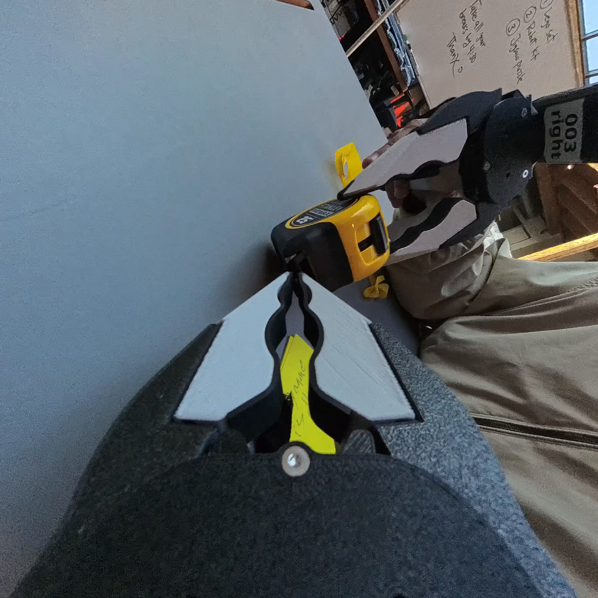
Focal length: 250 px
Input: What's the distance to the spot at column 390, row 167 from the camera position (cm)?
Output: 17.1cm.
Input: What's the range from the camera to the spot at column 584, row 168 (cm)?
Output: 429.8cm.
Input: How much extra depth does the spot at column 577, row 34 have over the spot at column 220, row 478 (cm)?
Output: 112.5cm.
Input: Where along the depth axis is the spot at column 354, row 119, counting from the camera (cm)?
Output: 62.6cm.
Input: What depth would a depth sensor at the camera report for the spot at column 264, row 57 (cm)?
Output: 34.0cm.
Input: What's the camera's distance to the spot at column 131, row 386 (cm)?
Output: 11.7cm.
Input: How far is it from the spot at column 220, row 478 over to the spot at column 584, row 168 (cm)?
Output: 687.8cm.
